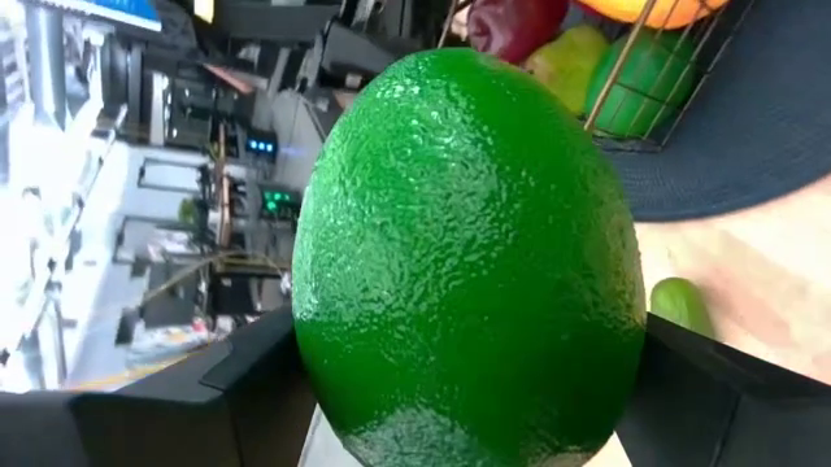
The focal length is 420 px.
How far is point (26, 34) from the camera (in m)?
4.04
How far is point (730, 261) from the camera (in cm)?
28.4
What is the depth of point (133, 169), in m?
4.45
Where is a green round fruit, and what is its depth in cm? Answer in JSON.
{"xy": [471, 315], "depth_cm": 6.2}
